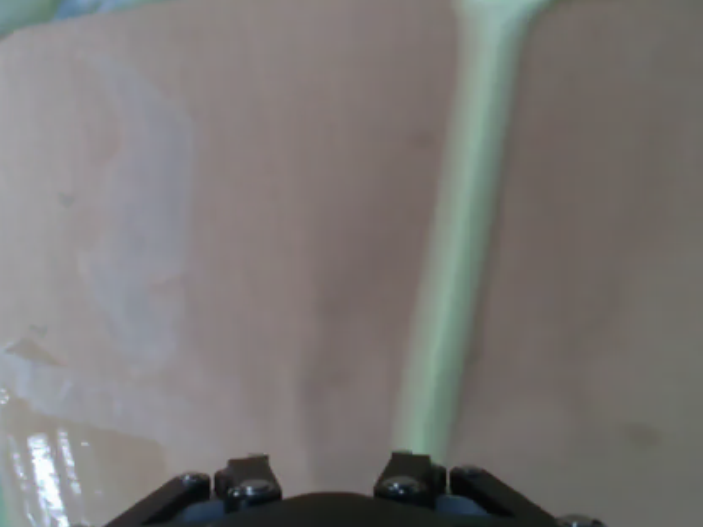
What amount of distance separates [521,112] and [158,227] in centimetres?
13.6

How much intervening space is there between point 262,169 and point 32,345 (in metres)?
0.109

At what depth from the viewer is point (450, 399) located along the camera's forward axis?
0.279m

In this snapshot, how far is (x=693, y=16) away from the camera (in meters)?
0.261

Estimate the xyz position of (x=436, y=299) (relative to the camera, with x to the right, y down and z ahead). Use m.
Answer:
(0.031, 0.013, 0.275)

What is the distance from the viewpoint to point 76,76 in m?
0.275

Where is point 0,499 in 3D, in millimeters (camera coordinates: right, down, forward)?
(-135, 91, 295)

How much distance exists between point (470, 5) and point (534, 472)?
0.168 meters

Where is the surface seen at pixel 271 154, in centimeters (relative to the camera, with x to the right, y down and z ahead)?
(-2.9, -3.9, 27.3)

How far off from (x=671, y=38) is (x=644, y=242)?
0.230 ft

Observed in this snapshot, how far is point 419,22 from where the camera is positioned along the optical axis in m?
0.266

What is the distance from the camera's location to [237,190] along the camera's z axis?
10.81 inches

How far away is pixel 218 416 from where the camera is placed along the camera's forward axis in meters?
0.284

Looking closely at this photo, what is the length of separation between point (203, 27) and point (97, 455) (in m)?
0.163

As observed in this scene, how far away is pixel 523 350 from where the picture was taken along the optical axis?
0.276 metres

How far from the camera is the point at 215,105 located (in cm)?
27.2

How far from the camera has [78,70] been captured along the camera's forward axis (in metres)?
0.274

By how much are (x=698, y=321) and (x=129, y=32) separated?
0.226m
